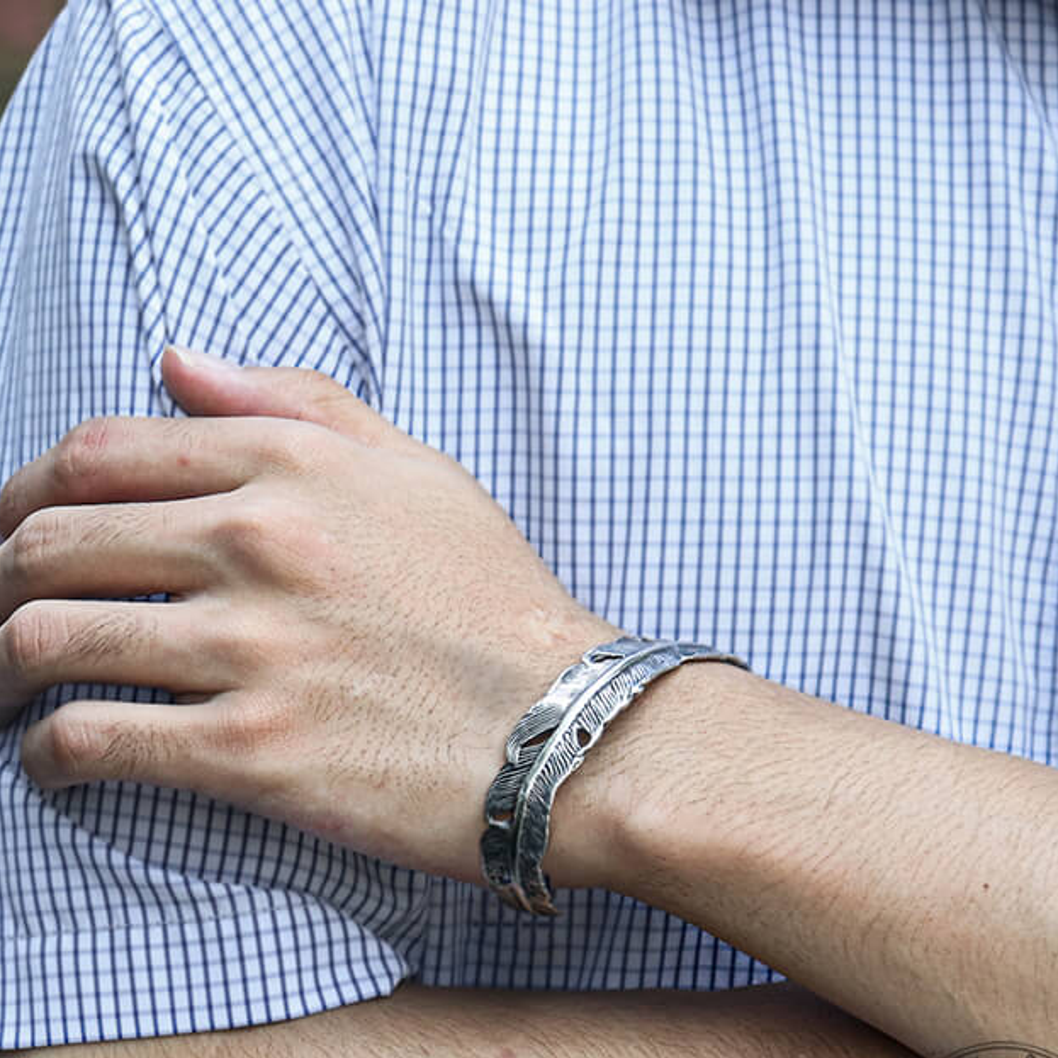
[request] is the camera less than 100 centimeters away from the feather engraved bracelet at (562, 754)
Answer yes or no.
[reply] yes
[request] distance camera the spot at (247, 474)
Round it.
[reply] I'd estimate 58 centimeters.
[request] How far does the camera sit from the spot at (768, 771)? Round it.
[reply] The camera is 57 centimeters from the spot at (768, 771).
[request] How far is the spot at (493, 955) from where the picture was taken? Round it.
[reply] Approximately 63 centimeters.
